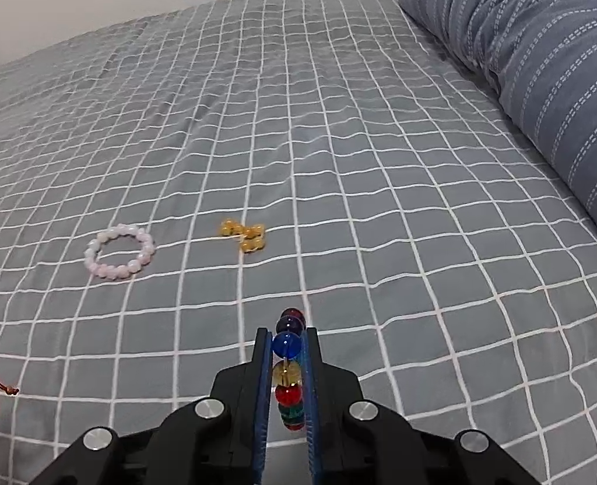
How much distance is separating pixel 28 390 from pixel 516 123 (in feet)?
2.082

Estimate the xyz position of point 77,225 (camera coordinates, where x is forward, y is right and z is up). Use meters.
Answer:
(0.349, -0.248, 0.020)

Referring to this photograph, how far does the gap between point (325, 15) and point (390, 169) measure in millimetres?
583

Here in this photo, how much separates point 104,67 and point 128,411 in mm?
809

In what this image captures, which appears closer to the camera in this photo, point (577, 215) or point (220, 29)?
point (577, 215)

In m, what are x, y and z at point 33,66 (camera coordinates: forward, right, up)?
(0.773, -0.801, 0.546)

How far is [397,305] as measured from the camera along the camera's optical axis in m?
0.257

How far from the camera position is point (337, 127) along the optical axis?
0.445 metres

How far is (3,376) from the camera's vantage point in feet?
0.718

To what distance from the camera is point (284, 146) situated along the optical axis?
0.424m

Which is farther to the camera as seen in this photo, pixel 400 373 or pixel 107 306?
pixel 107 306

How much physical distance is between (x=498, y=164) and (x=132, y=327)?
418mm

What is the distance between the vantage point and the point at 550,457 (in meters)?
0.161

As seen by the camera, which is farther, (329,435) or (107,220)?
(107,220)

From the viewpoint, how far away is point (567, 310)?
225 mm

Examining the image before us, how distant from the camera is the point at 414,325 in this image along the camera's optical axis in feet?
0.798

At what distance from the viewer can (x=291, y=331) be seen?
123 millimetres
